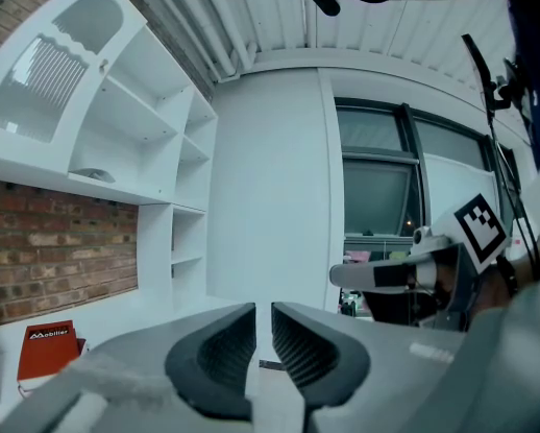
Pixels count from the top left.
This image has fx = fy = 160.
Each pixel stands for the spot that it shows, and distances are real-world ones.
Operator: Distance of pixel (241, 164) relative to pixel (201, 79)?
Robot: 94 cm
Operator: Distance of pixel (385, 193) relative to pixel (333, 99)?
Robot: 99 cm
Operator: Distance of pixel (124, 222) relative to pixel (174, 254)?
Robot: 31 cm
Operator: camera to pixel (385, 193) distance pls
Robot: 137 cm
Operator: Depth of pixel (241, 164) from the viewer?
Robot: 117 cm
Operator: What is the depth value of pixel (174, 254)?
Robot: 77 cm
